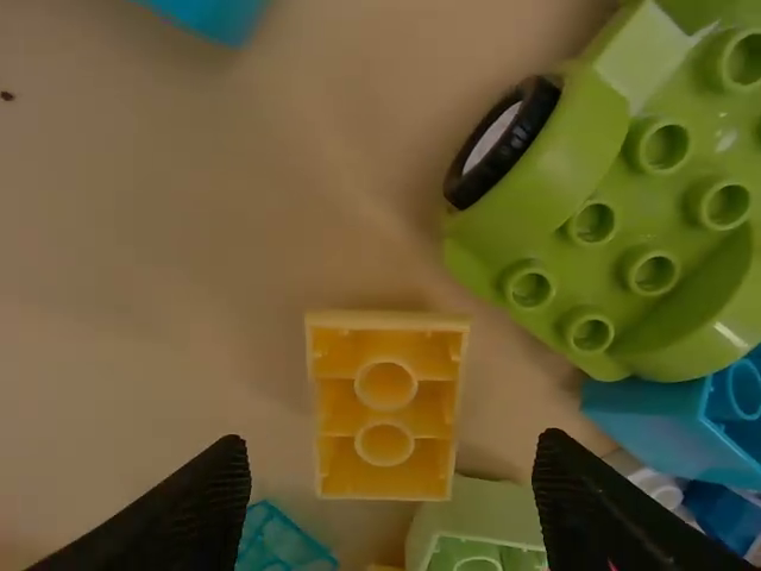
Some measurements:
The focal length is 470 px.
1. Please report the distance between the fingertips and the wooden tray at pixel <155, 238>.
About 74 mm.
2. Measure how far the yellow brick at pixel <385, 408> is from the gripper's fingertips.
About 11 mm.
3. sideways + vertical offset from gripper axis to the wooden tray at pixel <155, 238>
Left 56 mm, up 36 mm.
